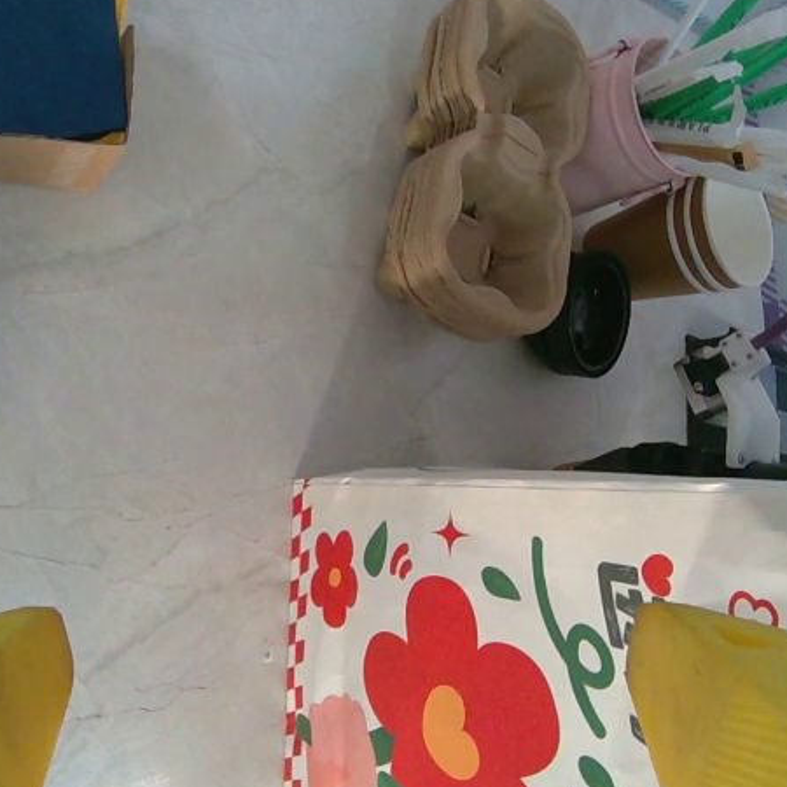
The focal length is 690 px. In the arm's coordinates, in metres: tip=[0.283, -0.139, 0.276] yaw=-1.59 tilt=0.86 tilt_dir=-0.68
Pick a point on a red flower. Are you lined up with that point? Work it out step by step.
Red flower: at (469, 710)
Spot straight below the gripper: (4, 556)
Error right in the picture ≈ 0.137 m
Error up in the picture ≈ -0.055 m
Picture right, in the arm's axes = (cos(yaw), sin(yaw)) = (cos(-1.59), sin(-1.59)) = (-0.019, -1.000)
Picture up, in the arm's axes = (-sin(yaw), cos(yaw)) = (1.000, -0.019)
Move = error right * picture right + error up * picture up = 0.137 * (-0.019, -1.000) + (-0.055) * (1.000, -0.019) = (-0.058, -0.136) m
Target = tip + move = (0.283, -0.139) + (-0.058, -0.136) = (0.225, -0.275) m
Length of the move = sqrt((-0.058)^2 + (-0.136)^2) = 0.148 m
Lined up (within 0.02 m)? 0.148 >= 0.02, so no
